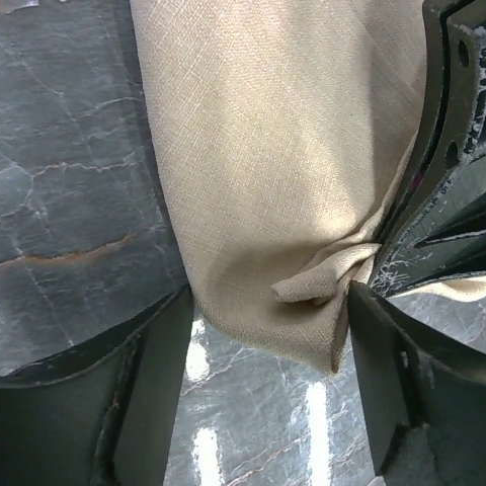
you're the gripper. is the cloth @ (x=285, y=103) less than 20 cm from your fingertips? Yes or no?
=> Yes
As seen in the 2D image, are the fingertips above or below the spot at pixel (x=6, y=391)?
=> Above
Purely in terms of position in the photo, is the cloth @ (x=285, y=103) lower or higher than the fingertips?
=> Higher
